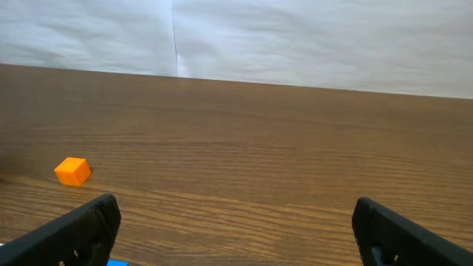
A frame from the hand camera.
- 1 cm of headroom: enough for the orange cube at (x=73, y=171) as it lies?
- nope
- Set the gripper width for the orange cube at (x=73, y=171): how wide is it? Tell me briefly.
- From the image, the width of the orange cube at (x=73, y=171) is estimated at 4.1 cm.
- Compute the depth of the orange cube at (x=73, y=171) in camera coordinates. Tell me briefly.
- The orange cube at (x=73, y=171) appears at a camera distance of 31.0 cm.
